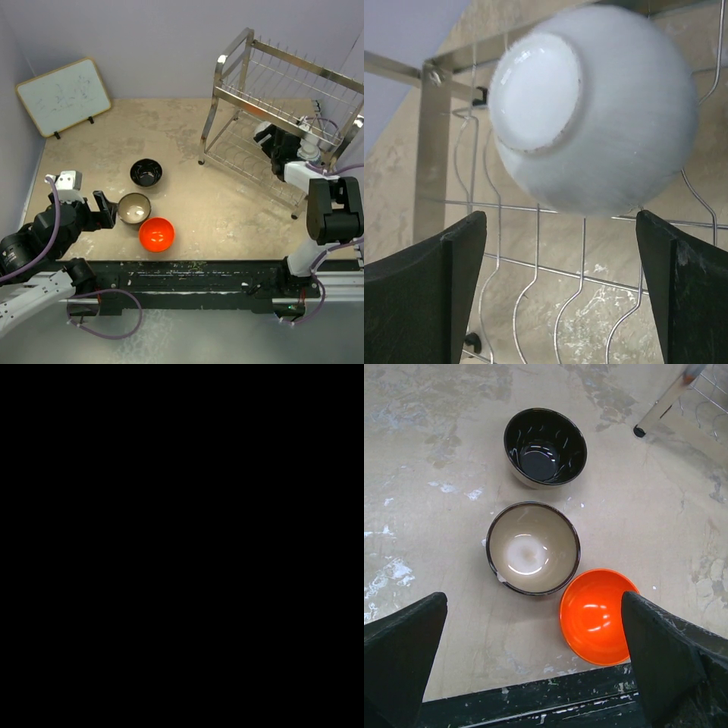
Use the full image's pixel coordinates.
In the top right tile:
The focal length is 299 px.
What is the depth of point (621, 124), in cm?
11.6
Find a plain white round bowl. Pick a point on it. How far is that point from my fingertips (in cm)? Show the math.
Where the fingertips would meet: pixel (560, 217), depth ≈ 15.0 cm
Plain white round bowl: pixel (591, 106), depth ≈ 11.4 cm
Forward = object depth − fingertip depth = 11.4 − 15.0 = -3.6 cm
Right of the fingertips ≈ 1.2 cm
Down from the fingertips ≈ -4.6 cm
Total distance = √(forward² + right² + down²) = √((-3.6)² + 1.2² + (-4.6)²) = 6.0 cm
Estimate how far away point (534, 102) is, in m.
0.12
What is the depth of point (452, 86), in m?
0.27
